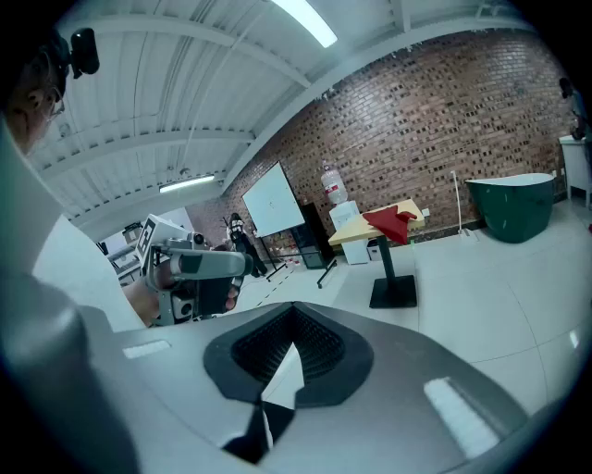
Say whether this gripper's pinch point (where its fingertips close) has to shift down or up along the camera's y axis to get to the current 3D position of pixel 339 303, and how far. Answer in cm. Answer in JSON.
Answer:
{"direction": "down", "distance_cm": 65.4}

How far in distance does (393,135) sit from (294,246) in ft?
7.154

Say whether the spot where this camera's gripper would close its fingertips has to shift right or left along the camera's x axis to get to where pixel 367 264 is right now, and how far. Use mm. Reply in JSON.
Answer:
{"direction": "right", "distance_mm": 1001}

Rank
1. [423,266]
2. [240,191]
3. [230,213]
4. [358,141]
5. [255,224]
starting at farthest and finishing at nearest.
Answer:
[230,213]
[240,191]
[255,224]
[358,141]
[423,266]

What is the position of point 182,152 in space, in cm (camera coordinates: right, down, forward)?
(-205.0, -152.1, 195.3)

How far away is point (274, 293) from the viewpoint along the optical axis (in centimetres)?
211.5

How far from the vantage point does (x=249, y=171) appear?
296.1 centimetres

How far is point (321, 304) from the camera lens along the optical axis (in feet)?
4.738

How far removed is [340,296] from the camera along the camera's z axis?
1.418 meters

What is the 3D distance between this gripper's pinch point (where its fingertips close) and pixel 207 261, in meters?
0.102

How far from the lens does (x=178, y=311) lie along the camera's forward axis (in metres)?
0.144

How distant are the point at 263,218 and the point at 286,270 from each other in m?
1.147

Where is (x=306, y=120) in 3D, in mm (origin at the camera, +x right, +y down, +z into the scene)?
(193, -1766, 1816)

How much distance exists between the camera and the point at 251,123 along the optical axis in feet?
7.299

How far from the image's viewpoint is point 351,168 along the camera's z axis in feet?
5.791

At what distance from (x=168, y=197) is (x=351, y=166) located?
412.5 centimetres

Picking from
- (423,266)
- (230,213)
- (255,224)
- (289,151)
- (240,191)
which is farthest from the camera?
(230,213)

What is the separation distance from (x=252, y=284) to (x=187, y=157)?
2947mm

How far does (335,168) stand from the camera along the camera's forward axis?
189.4 cm

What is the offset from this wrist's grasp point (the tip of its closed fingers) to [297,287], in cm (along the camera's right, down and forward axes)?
(5.5, 72.6, 189.8)

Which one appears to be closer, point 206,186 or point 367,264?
point 367,264

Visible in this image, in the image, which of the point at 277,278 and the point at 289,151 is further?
the point at 277,278

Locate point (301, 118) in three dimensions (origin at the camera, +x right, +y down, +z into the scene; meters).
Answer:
(0.110, -1.834, 1.847)

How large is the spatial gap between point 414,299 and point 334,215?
1.293 metres

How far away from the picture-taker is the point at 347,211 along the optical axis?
1667 millimetres

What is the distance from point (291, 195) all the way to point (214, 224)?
4.413 metres

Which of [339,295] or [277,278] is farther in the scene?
[277,278]
